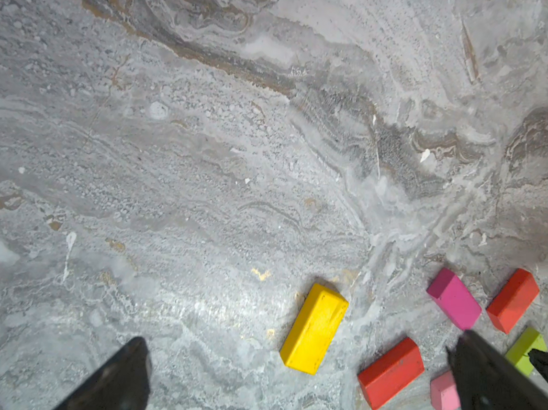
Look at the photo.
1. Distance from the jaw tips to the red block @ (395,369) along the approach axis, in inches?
4.5 inches.
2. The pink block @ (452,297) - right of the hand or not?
Yep.
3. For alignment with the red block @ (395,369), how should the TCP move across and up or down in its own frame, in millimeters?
Right: 81 millimeters, down: 191 millimeters.
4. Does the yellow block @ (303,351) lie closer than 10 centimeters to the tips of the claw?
Nope.
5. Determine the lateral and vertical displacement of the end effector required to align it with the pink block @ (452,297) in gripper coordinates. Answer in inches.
Right: 5.4 inches, down: 5.9 inches.
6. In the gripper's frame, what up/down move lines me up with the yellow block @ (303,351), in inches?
Down: 5.5 inches.
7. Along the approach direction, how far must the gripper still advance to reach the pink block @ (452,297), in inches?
5.9 inches.
